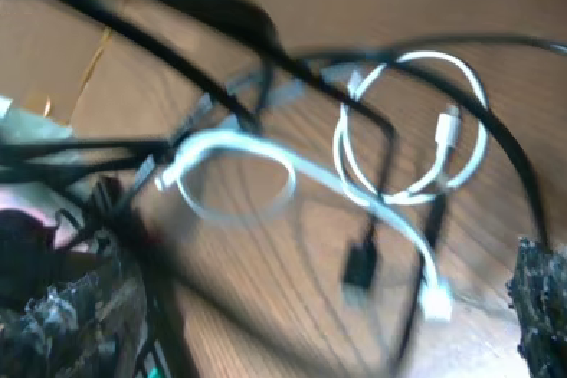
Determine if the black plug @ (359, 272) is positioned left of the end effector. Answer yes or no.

No.

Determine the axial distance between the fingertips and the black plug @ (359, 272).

Approx. 15.1 cm.

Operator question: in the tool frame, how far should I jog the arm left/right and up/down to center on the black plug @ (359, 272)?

2.6 cm to the right, 12.5 cm down.

